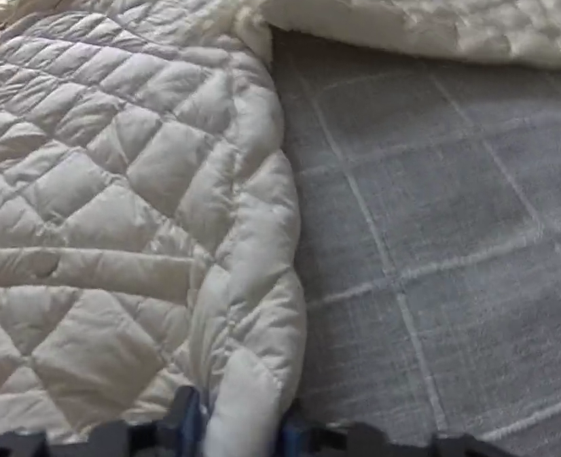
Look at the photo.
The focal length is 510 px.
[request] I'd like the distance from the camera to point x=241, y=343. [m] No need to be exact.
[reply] Its depth is about 0.14 m.
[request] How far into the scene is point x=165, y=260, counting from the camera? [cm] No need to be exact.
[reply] It's about 20 cm away.
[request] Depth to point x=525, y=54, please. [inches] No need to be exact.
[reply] Around 11 in.
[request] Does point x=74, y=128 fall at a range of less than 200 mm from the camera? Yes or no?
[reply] No
